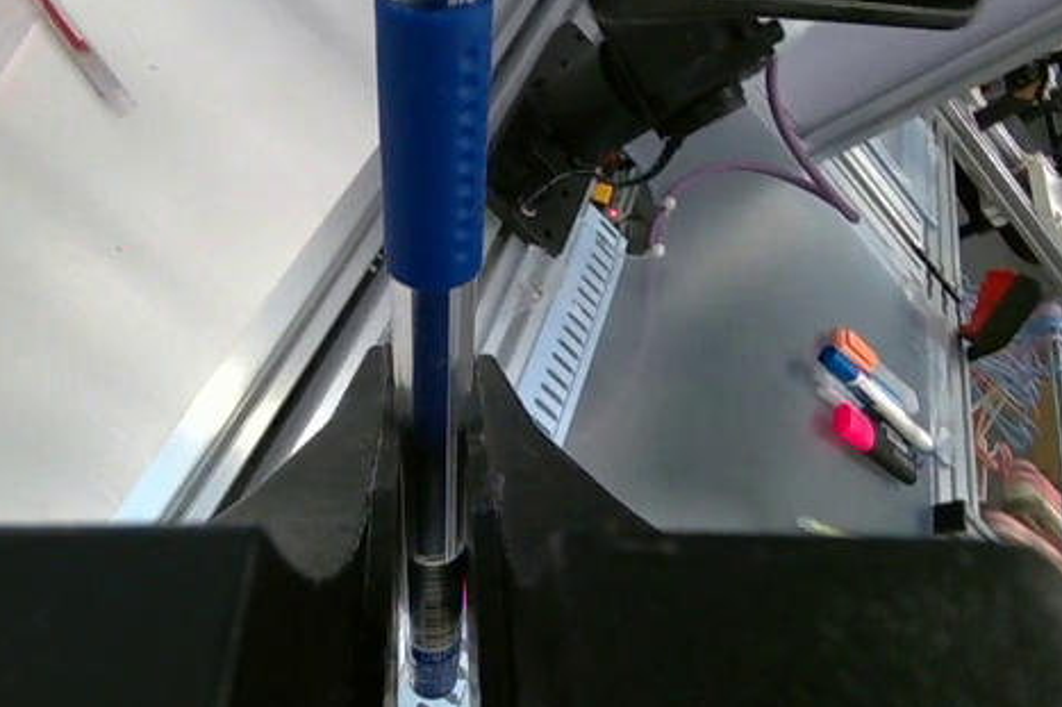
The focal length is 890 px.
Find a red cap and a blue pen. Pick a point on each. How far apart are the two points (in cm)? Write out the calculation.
Red cap: pixel (851, 426), depth ≈ 65.7 cm
Blue pen: pixel (433, 5), depth ≈ 7.5 cm
Offset in the image plane ≈ 33.4 cm
Depth offset = 65.7 − 7.5 = 58.2 cm
Straight-line distance = √(offset in the image plane² + depth offset²) = √(33.4² + 58.2²) = 67.1 cm
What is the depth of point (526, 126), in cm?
54.1
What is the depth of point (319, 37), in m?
0.476
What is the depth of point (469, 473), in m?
0.109
